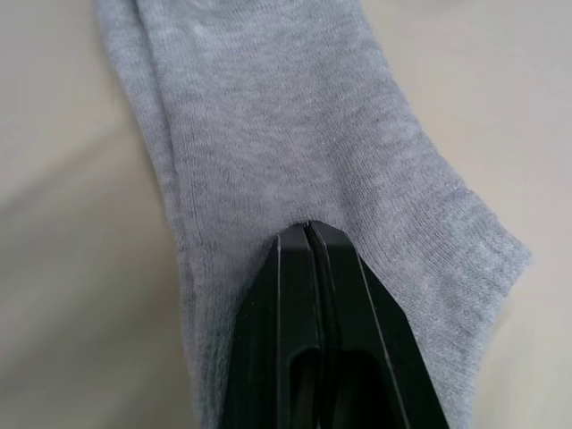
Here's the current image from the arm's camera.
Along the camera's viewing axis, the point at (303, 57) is 11.2 centimeters out.
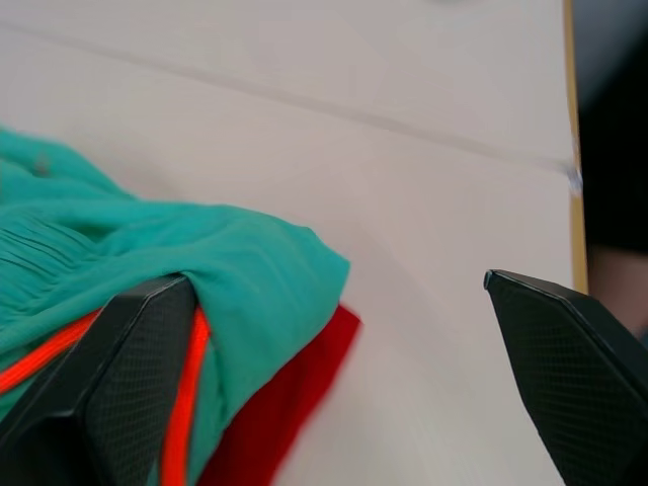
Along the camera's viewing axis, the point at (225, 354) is 10.4 centimeters out.
